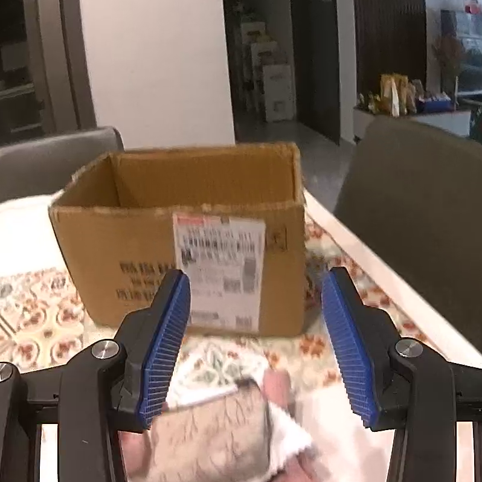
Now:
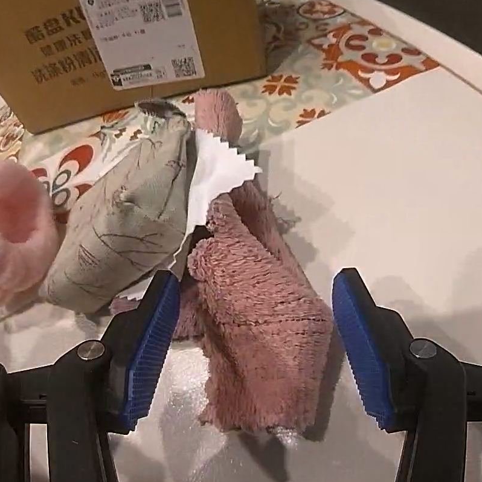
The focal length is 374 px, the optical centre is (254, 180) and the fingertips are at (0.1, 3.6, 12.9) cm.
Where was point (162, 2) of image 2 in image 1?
[241, 282]
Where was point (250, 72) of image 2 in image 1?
[291, 332]
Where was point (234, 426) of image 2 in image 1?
out of view
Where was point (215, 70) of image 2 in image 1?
[266, 328]
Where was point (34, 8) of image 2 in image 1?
[134, 251]
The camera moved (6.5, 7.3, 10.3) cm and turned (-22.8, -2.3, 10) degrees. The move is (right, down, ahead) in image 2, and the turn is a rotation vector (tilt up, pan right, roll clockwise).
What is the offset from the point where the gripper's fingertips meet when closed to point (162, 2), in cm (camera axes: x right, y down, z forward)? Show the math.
Same point in image 1: (241, 282)
Lens distortion: too large to triangulate
Estimated depth ≈ 21.3 cm
Right of the camera ≈ -5.9 cm
Down from the camera ≈ -11.3 cm
From the fingertips = (right, down, depth) - fingertips = (-5.9, -11.3, 21.3) - (0.1, 3.6, 12.9) = (-6.0, -14.9, 8.4) cm
Between the fingers? no
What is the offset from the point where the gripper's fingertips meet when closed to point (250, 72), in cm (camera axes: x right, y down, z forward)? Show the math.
Same point in image 1: (291, 332)
Lens distortion: too large to triangulate
Estimated depth ≈ 25.7 cm
Right of the camera ≈ -0.3 cm
Down from the camera ≈ -7.7 cm
From the fingertips = (right, down, depth) - fingertips = (-0.3, -7.7, 25.7) - (0.1, 3.6, 12.9) = (-0.4, -11.3, 12.8) cm
Between the fingers? no
